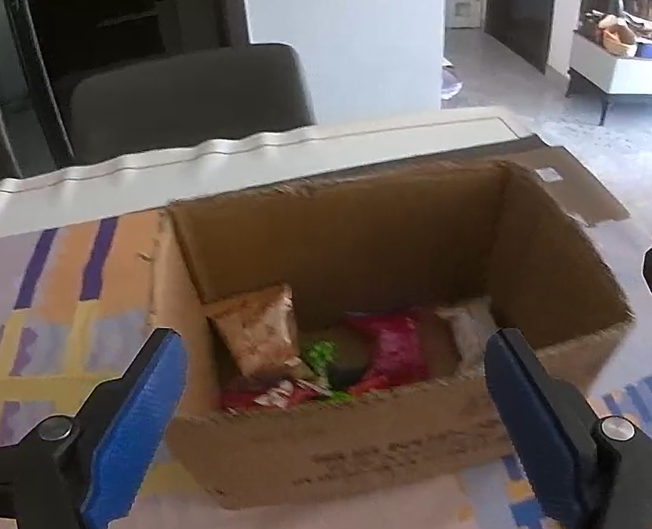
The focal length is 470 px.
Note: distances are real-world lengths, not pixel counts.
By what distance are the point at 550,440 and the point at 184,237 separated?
10.00 inches

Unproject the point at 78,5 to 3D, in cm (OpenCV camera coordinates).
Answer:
(-173.5, -172.5, 253.6)

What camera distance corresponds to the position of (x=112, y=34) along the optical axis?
8.958 ft

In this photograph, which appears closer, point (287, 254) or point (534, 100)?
point (287, 254)

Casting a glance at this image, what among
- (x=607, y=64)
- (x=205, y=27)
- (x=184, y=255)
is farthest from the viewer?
(x=607, y=64)

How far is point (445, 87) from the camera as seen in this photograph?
1.79 m

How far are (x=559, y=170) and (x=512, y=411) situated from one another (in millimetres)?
525

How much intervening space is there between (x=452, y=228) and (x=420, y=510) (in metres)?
0.19

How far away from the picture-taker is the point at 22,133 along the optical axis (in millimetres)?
1411

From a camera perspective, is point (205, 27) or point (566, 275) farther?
point (205, 27)

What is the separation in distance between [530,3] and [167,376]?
3.37 m

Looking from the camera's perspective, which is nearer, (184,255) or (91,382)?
(184,255)

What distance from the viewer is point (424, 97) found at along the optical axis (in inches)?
56.93

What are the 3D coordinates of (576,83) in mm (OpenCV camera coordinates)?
(1373, -954, 2150)

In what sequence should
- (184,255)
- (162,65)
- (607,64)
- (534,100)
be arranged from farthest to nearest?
1. (534,100)
2. (607,64)
3. (162,65)
4. (184,255)

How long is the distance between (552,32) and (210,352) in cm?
276.9

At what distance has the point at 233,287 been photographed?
1.074 ft

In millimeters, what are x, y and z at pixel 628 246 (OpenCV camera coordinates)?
(319, -11, 422)

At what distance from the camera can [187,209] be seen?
0.904 ft

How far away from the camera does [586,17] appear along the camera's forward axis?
6.252 feet

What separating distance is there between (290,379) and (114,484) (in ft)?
0.84

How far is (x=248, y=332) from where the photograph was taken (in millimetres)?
321

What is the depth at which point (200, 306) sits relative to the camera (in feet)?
1.07
